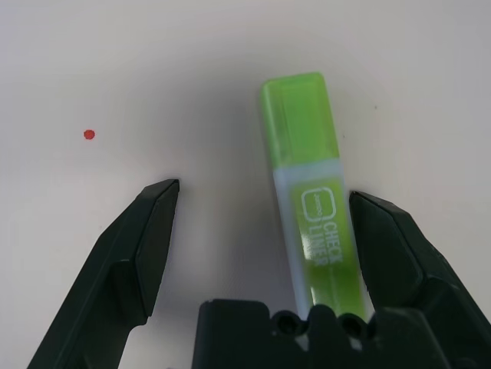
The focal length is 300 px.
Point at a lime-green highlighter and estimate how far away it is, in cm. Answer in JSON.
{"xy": [308, 174], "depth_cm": 10.9}
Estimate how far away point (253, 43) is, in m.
0.126
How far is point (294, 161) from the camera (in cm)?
11.0
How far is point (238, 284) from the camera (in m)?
0.119
